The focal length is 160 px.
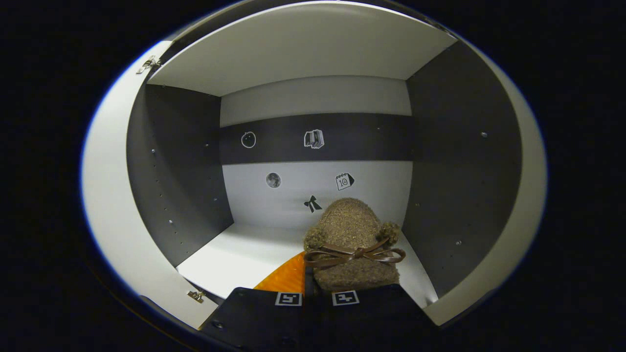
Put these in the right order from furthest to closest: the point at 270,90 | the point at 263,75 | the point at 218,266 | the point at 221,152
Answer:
the point at 221,152 → the point at 270,90 → the point at 263,75 → the point at 218,266

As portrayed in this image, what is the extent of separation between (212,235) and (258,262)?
0.545ft

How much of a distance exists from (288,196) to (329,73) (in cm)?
35.0

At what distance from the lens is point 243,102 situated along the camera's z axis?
0.328 meters

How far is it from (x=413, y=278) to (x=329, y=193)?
281 millimetres

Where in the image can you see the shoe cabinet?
(313, 54)

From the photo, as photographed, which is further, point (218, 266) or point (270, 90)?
point (270, 90)

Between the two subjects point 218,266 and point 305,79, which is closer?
point 218,266

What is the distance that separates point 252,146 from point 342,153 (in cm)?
21.6

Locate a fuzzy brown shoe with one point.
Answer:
(351, 244)

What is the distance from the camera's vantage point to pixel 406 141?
299mm

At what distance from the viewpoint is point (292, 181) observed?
0.360 meters

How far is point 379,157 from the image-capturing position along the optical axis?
0.319 meters

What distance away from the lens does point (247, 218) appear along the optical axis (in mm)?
411

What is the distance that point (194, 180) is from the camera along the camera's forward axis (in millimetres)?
282

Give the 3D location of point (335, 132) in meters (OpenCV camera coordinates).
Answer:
(0.045, -0.116, 0.320)

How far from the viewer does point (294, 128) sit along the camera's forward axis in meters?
0.329

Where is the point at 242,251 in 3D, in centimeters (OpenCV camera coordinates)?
(-16.5, 18.5, 29.7)

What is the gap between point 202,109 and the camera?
0.279 meters
